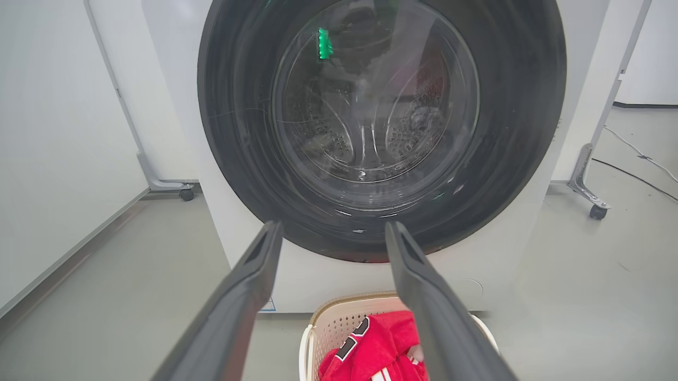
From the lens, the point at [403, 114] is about 39 cm away.
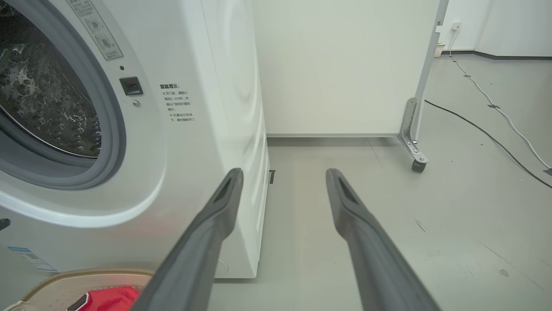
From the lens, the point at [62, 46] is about 22 cm away.
